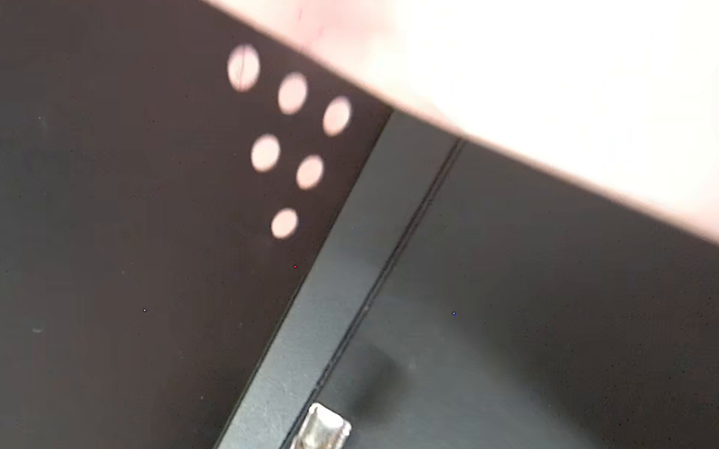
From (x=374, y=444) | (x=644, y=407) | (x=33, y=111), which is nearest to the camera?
(x=33, y=111)

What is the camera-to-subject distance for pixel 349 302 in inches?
5.87

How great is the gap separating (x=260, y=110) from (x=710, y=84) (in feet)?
0.284

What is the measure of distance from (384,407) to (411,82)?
8.2 centimetres

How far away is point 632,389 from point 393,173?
2.65 inches

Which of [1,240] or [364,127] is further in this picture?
[364,127]

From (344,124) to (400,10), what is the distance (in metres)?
0.034

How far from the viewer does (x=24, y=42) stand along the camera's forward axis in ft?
0.284

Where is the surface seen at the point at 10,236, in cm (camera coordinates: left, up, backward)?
(7.8, -0.2, -9.8)

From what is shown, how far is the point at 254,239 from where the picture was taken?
14.1cm

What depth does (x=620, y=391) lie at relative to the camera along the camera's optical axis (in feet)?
0.399

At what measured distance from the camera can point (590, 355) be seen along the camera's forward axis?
124 millimetres

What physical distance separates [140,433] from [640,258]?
131 millimetres

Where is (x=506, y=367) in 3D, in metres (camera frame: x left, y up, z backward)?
(-0.031, -0.031, -0.130)

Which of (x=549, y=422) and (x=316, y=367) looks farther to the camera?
(x=316, y=367)

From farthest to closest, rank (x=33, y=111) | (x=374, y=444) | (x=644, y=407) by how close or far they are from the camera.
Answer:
(x=374, y=444)
(x=644, y=407)
(x=33, y=111)

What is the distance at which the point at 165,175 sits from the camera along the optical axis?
0.384 feet

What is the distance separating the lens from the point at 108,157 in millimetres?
106

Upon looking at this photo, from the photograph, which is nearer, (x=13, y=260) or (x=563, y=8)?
(x=13, y=260)

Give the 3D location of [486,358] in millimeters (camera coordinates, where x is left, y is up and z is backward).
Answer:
(-27, -30, -132)

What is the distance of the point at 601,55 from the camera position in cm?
13.3

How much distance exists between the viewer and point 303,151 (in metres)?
0.140
